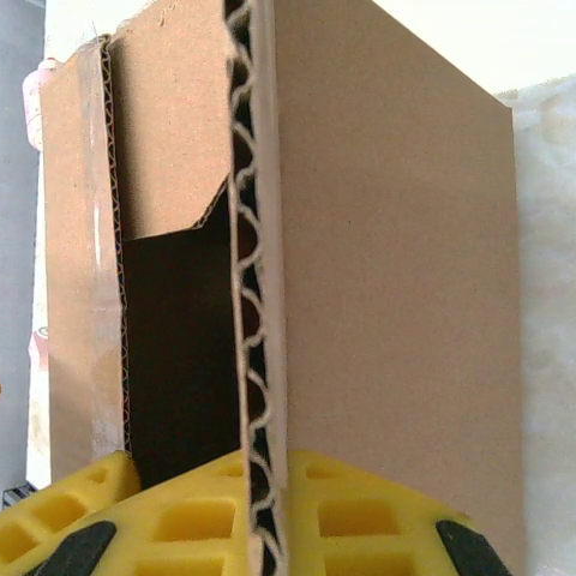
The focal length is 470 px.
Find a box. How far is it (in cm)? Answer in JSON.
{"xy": [185, 179], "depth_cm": 13.3}
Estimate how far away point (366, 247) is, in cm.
12.3
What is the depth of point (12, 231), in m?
0.67
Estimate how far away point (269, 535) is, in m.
0.06
